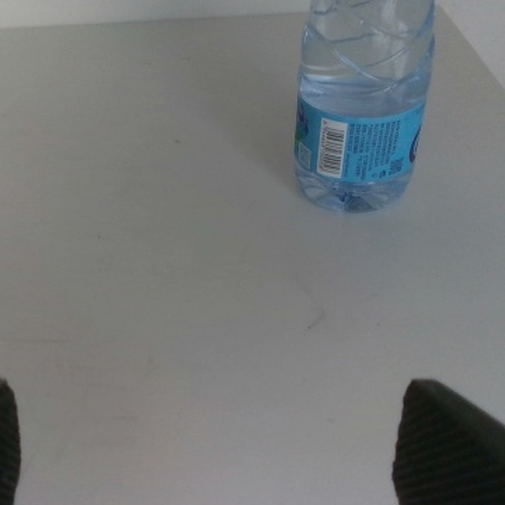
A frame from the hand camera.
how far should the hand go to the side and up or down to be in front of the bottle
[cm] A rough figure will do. Needs 8cm to the right and 6cm up to point at the bottle.
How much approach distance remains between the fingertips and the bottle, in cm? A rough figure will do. Approximately 21cm.
